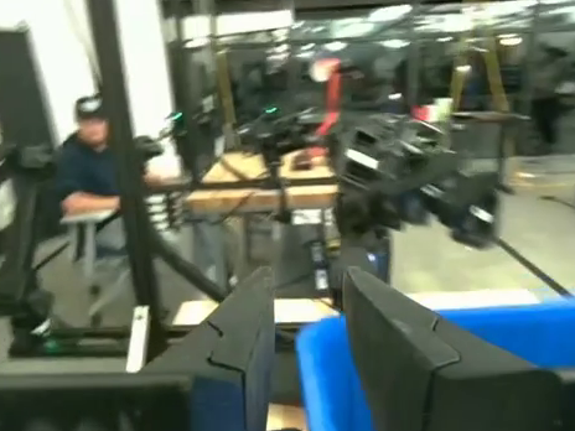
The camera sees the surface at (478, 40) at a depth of 436cm.
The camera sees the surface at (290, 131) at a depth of 232cm.
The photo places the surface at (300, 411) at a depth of 59cm.
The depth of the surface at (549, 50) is 440cm.
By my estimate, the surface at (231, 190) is 186cm from the camera.
